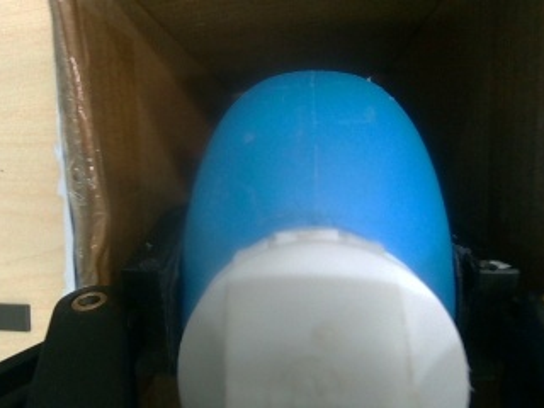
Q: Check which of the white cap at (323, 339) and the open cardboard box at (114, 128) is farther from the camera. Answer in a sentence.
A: I'd go with the open cardboard box.
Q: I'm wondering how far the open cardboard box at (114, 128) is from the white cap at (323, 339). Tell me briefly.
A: 0.068 metres or so.
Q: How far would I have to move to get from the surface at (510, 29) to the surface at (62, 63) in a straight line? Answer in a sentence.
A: I'd say 0.102 metres.
